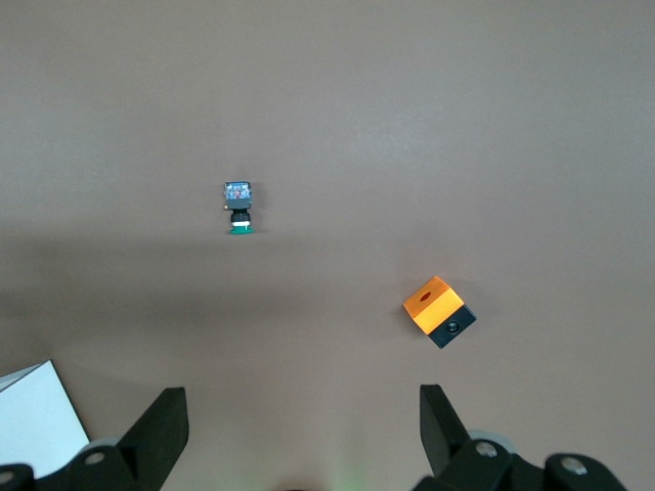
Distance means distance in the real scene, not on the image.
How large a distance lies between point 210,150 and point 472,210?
41.5 cm

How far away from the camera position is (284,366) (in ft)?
2.172

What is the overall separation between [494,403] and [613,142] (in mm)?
466

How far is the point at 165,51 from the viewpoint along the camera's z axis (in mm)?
573

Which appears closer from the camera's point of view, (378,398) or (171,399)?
(171,399)

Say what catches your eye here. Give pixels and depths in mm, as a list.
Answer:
- orange box (440, 312): 574 mm
- green-capped switch (241, 205): 589 mm

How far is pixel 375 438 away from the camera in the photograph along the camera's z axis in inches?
27.14

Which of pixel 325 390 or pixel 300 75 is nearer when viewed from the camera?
pixel 300 75

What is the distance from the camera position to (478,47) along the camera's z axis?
58.0cm

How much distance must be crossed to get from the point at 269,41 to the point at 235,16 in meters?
0.058

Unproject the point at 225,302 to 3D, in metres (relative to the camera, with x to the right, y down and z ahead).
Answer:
(-0.168, 0.089, 0.641)

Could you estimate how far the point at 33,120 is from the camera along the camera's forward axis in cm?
58.6

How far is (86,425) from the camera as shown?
2.207ft

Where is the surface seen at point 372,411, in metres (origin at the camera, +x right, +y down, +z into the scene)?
(0.073, 0.284, 0.680)

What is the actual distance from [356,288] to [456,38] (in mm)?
406

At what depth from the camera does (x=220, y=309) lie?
2.108 feet

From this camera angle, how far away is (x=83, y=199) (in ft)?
1.993

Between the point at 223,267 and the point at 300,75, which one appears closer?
the point at 300,75
